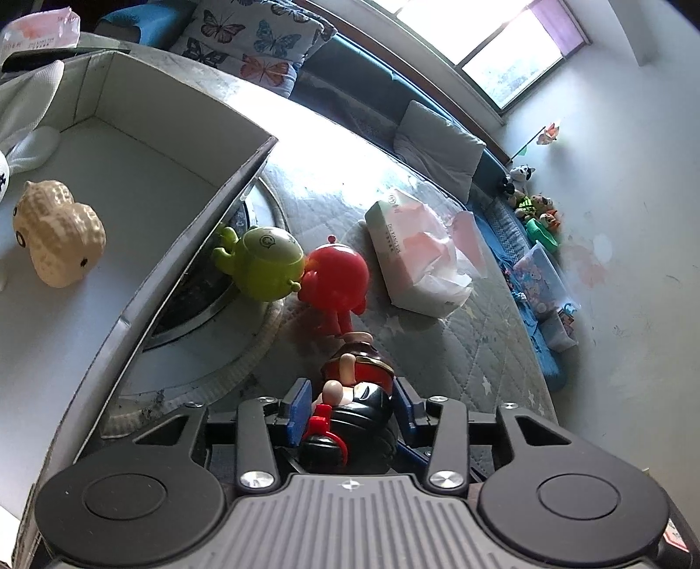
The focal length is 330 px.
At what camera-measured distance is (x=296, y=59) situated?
1142mm

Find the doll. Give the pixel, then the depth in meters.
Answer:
(354, 403), 0.144 meters

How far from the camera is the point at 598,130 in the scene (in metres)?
1.613

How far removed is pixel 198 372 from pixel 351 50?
1788mm

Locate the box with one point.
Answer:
[183, 218]

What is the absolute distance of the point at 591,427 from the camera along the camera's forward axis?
4.616 ft

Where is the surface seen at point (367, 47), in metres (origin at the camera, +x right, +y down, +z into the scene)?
(0.099, -1.638, 1.566)

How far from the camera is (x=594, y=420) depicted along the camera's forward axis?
4.608ft

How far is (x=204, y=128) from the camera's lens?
0.671ft

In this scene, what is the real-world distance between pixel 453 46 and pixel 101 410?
9.821ft

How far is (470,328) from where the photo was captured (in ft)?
1.253

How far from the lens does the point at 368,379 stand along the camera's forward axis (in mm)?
166

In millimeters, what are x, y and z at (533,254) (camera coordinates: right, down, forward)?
(1058, -320, 1677)

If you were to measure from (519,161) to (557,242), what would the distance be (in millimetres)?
820

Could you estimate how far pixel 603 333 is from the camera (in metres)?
1.494

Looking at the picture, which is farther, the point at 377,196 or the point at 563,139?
the point at 563,139

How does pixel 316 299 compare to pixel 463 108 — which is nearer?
pixel 316 299

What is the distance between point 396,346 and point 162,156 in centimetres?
25.8

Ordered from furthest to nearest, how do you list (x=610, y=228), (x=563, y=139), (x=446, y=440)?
(x=563, y=139)
(x=610, y=228)
(x=446, y=440)
